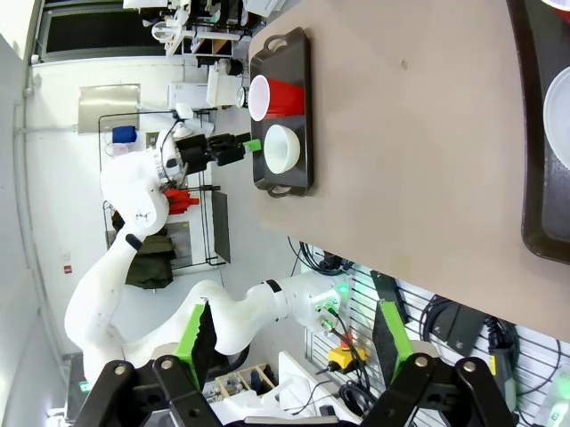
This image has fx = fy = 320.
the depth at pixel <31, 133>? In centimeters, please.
306.0 cm
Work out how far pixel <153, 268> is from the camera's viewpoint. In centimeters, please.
352.0 cm
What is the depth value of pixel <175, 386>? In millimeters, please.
83 mm
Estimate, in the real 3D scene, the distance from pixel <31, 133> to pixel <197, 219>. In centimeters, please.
252.3 cm
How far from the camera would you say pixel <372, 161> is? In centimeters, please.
54.6 cm
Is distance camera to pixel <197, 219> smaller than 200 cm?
Nope
